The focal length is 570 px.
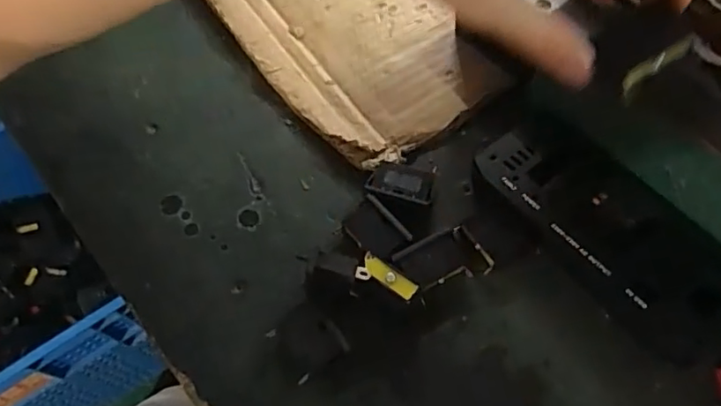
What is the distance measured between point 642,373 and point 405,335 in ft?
0.377

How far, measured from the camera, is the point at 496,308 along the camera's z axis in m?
0.279

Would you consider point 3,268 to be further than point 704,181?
Yes

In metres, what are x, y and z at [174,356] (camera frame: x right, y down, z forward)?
(-0.089, 0.075, 0.278)

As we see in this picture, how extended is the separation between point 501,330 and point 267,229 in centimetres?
13.6

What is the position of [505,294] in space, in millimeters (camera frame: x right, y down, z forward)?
(74, 47, 281)

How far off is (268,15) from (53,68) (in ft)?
0.438

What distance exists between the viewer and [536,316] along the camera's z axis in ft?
0.901

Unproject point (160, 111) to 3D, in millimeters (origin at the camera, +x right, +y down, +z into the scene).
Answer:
(-118, -53, 354)

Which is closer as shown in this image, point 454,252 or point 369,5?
point 454,252

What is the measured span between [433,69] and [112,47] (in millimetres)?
201

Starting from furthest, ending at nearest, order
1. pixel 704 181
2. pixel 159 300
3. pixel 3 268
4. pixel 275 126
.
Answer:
pixel 3 268 → pixel 275 126 → pixel 159 300 → pixel 704 181

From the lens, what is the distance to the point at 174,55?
0.376m

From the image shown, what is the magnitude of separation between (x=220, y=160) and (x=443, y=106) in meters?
0.134

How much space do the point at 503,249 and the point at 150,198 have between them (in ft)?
0.640

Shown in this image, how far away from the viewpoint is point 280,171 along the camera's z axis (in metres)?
0.331

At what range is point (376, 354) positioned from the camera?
27.3 centimetres

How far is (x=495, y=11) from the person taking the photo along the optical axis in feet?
0.679

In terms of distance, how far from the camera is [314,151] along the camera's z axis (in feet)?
1.106

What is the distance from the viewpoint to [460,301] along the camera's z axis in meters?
0.282

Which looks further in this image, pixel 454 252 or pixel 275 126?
pixel 275 126

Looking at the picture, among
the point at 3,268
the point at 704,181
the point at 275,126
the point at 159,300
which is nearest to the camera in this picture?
the point at 704,181

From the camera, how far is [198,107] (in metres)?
0.355
